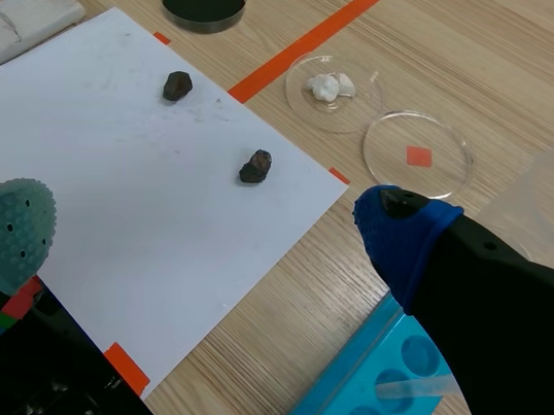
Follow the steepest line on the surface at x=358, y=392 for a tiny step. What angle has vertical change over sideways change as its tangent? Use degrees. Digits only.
3
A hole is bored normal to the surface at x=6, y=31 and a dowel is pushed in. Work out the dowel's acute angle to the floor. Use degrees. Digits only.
89
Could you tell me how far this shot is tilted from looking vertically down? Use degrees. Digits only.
27
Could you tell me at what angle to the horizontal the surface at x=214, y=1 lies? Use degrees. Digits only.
2
